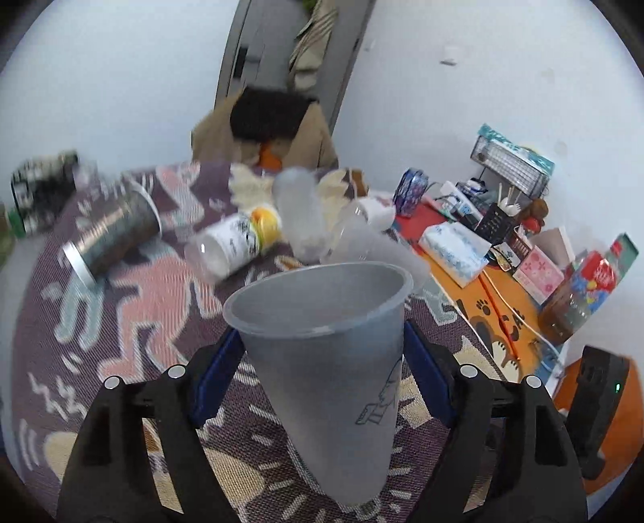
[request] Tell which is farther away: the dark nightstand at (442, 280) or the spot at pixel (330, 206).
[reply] This photo doesn't show any dark nightstand.
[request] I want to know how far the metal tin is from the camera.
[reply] Around 0.220 m.
